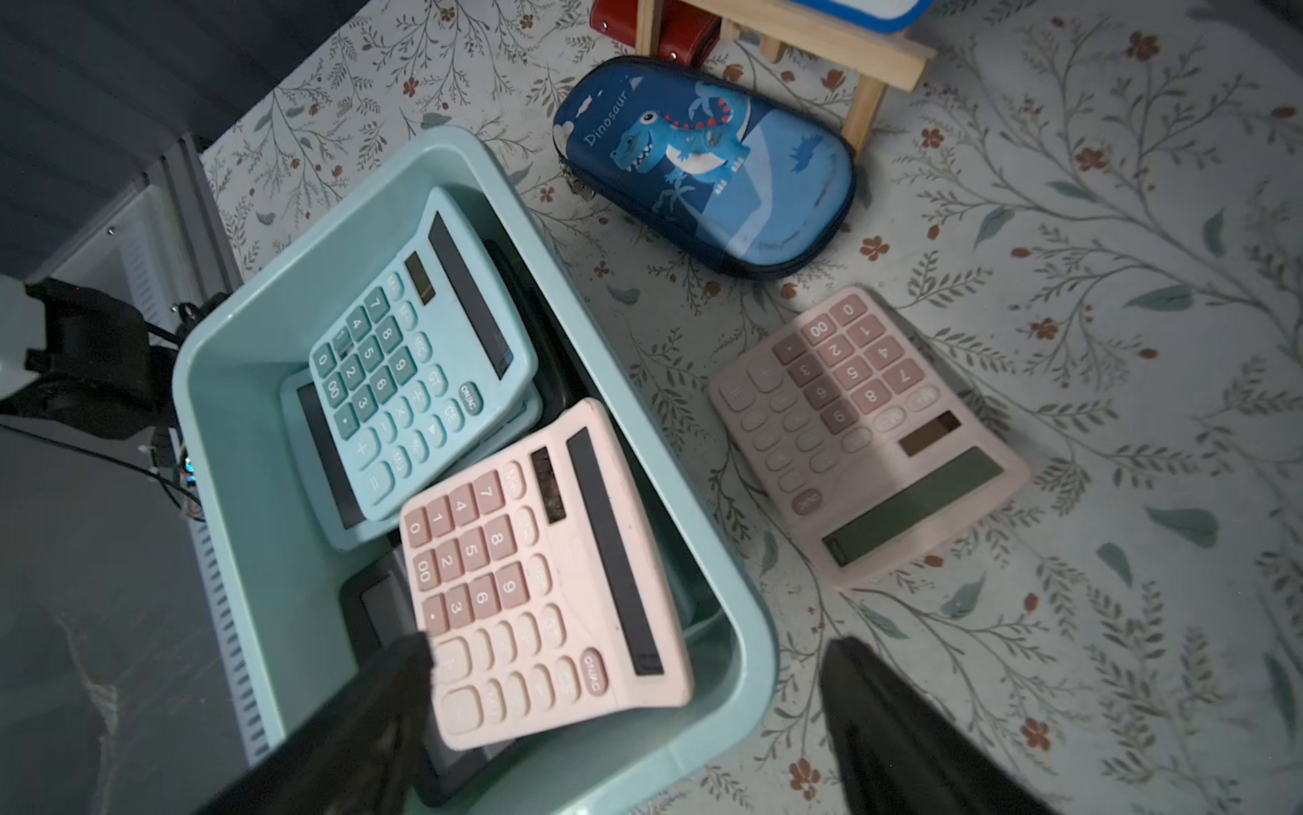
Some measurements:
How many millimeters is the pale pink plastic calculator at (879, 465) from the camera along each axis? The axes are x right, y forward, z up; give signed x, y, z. (148, 270, -36)
